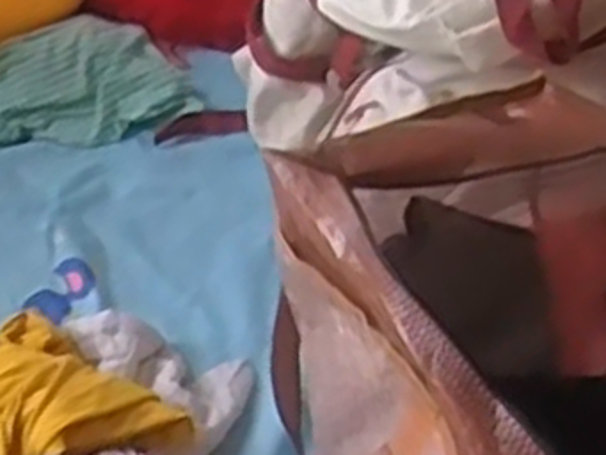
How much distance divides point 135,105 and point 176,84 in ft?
0.159

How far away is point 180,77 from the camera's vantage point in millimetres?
1228

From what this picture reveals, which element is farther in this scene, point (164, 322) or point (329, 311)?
point (164, 322)

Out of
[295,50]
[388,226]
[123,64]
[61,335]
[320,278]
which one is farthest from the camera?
[123,64]

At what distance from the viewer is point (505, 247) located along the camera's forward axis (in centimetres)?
84.6

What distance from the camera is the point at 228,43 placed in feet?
4.232

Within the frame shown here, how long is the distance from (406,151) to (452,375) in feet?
0.701

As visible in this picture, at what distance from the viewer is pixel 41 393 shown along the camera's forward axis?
895mm

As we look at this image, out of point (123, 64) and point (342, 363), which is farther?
point (123, 64)

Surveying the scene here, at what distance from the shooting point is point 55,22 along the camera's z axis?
127.4cm

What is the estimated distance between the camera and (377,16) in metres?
0.975

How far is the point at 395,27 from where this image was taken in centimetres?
96.4

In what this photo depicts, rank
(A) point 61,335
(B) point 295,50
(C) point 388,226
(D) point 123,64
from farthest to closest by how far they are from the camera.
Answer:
1. (D) point 123,64
2. (B) point 295,50
3. (A) point 61,335
4. (C) point 388,226

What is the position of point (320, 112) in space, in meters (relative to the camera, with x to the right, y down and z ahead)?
(0.017, -0.109, 1.132)

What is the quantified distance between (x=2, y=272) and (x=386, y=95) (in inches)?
14.99

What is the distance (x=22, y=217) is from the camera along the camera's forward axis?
1126mm

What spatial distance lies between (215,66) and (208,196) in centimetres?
18.2

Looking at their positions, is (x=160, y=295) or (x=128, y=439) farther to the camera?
(x=160, y=295)

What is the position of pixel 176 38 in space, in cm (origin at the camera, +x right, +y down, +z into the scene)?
(-13.8, -20.7, 130.8)

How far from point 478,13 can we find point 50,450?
45.7 cm

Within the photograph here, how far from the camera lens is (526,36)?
0.917 metres

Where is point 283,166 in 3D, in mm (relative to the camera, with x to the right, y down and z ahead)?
(-12, -37, 729)

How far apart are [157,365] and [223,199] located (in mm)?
217
